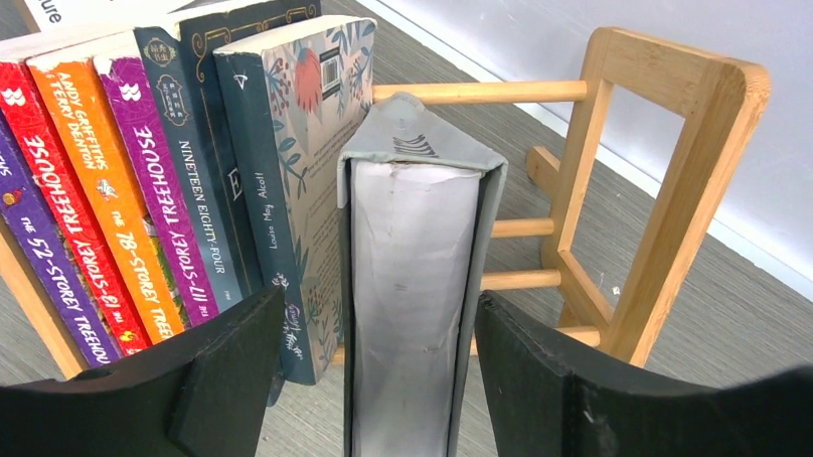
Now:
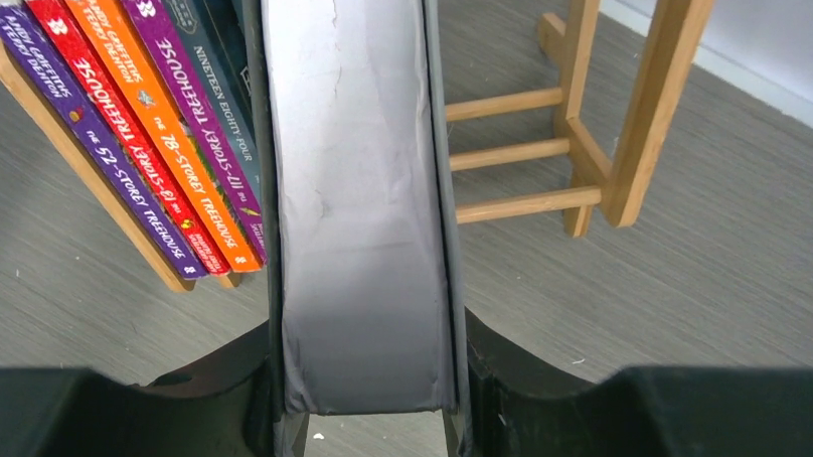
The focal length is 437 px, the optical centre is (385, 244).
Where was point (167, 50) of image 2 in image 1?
[145, 140]
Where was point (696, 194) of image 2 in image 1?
[682, 338]
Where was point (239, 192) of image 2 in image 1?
[201, 306]
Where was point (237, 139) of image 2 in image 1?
[212, 248]
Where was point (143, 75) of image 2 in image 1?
[109, 163]
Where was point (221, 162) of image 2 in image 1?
[186, 270]
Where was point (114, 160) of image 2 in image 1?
[49, 254]
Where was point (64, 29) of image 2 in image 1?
[21, 101]
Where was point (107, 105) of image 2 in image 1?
[55, 190]
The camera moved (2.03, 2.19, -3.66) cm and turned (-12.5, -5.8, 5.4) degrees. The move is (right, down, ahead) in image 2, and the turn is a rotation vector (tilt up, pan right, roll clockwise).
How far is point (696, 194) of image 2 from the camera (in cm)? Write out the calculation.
Match in image 1: (682, 338)
Lens distortion: small
Corrected for the turn = (682, 338) rotated by (12.5, 5.8, -5.4) degrees = (750, 213)
Parallax in x = 750 - 696 = 54 px
Pixels from centre = 750 - 385 = 365 px
Depth = (focal length × move right - pixels from centre × move ahead) / parallax = (437 × 2.03 - 365 × (-3.66)) / 54 = (887.11 - (-1335.9)) / 54 = 2223.01 / 54 = 41.2 cm
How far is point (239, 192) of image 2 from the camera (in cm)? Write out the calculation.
Match in image 1: (201, 306)
Lens distortion: small
Corrected for the turn = (201, 306) rotated by (12.5, 5.8, -5.4) degrees = (255, 224)
Parallax in y = 224 - 192 = 32 px
Pixels from centre = 224 - 244 = -20 px
Depth = (focal length × move down - pixels from centre × move ahead) / parallax = (437 × 2.19 - (-20) × (-3.66)) / 32 = (957.03 - 73.2) / 32 = 883.83 / 32 = 27.6 cm
